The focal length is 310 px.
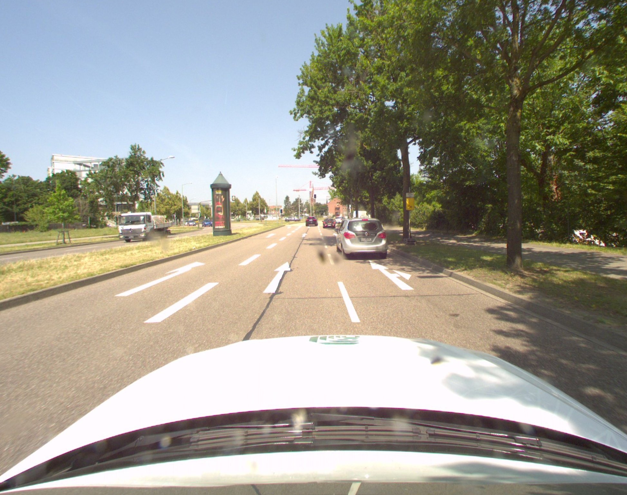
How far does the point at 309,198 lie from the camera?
203 ft

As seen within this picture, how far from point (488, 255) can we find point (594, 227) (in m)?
5.32

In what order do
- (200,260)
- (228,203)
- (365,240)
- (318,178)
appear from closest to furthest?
(365,240), (200,260), (318,178), (228,203)

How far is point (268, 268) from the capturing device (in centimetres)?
987

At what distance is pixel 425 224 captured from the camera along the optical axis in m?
28.1

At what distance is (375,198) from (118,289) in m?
24.8

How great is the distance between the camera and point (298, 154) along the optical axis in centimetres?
1967

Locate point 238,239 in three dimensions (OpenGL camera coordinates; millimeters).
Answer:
(-5276, 607, -22564)

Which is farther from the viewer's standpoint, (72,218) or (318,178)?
(72,218)

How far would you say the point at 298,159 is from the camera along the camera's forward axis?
64.8ft

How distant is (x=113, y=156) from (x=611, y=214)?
4062cm

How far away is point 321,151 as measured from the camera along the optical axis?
19.7 meters

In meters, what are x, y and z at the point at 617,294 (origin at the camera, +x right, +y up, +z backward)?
(5.33, -0.81, -5.28)

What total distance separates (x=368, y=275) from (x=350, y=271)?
729 mm

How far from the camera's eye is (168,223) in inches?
1283

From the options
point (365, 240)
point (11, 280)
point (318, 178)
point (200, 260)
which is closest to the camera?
point (11, 280)

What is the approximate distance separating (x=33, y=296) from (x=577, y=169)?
59.8 ft

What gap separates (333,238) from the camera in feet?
79.1

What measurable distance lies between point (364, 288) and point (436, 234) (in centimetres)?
1715

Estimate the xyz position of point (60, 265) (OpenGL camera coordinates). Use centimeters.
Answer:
(-746, -49, -977)

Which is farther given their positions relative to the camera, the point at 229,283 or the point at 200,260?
the point at 200,260

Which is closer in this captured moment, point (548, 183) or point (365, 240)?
point (365, 240)

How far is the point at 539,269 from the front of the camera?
784 centimetres
